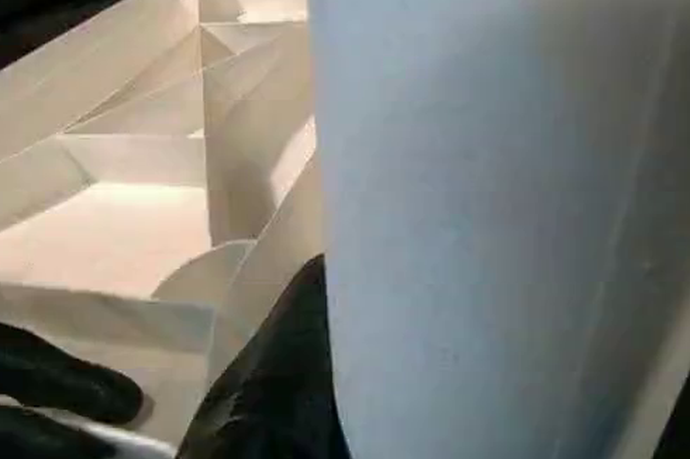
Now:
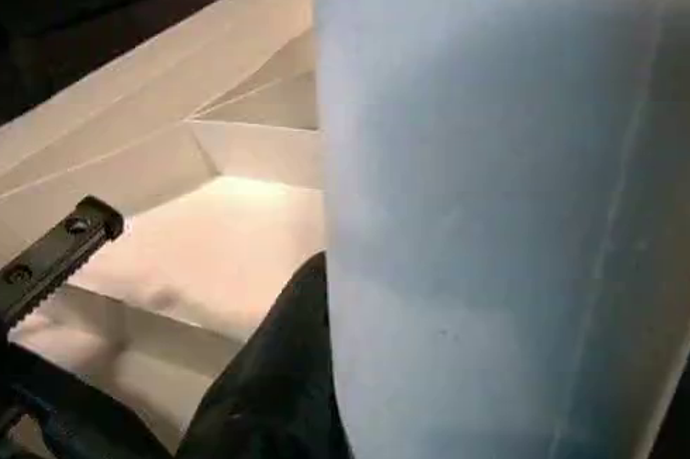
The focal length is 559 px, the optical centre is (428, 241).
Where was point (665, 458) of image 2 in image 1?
on the gripper
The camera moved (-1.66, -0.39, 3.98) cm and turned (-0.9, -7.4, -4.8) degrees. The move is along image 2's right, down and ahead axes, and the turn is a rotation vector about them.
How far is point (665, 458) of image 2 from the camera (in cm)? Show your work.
Match in image 1: it moves with the camera, so can't triangulate
Depth by eye: about 6.7 cm
